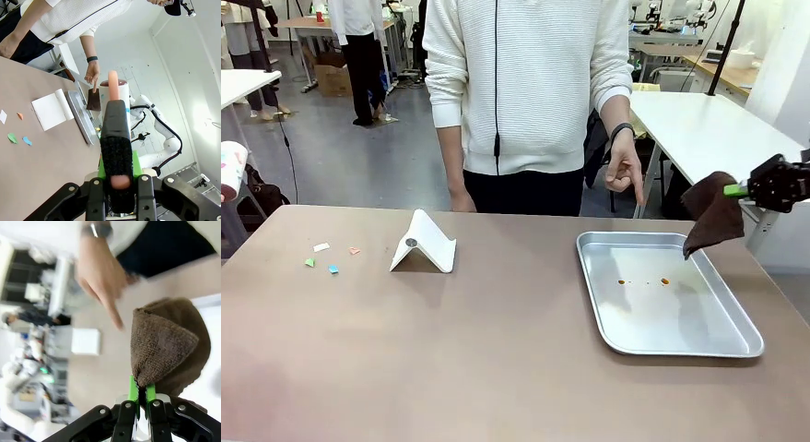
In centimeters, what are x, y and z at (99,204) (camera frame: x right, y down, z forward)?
(-0.6, 5.0, 7.9)

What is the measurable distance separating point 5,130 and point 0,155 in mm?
65

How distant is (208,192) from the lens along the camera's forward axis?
308.2 cm

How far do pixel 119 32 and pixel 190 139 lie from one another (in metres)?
3.225

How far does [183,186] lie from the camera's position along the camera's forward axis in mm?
87

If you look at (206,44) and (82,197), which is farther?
(206,44)

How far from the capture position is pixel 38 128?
464mm

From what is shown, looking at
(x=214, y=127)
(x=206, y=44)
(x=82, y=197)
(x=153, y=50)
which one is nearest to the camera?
(x=82, y=197)

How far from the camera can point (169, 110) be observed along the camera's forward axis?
3.960 meters

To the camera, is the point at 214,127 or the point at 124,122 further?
the point at 214,127

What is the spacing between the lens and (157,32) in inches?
138.47

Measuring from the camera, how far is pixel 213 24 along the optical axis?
5.665 ft

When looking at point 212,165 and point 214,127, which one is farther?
point 212,165

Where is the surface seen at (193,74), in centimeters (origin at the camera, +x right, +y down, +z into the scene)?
(155.4, -68.8, 281.8)

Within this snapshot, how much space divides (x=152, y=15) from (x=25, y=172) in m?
3.683

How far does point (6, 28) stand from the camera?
0.618 metres

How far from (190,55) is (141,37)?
1.602m

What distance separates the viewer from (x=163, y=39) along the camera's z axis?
134.10 inches

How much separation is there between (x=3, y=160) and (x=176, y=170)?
4.595m

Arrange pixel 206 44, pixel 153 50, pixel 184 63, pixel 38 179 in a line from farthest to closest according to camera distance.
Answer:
pixel 153 50 → pixel 184 63 → pixel 206 44 → pixel 38 179

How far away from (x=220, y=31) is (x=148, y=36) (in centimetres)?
238.7

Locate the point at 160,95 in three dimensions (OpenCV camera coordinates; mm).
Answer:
(1234, -375, 3943)

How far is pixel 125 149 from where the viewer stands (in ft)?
0.309
